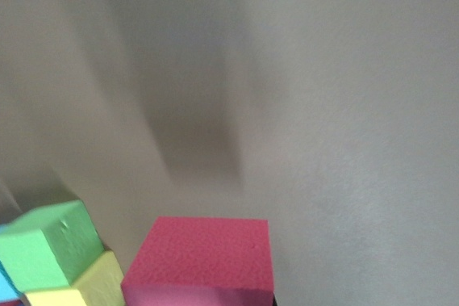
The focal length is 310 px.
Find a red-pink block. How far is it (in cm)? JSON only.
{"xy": [197, 286], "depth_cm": 11.5}
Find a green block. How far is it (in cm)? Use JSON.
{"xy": [47, 248], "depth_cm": 26.8}
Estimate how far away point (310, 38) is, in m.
0.222
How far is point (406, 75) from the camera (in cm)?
22.2
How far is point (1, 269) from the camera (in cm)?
29.1
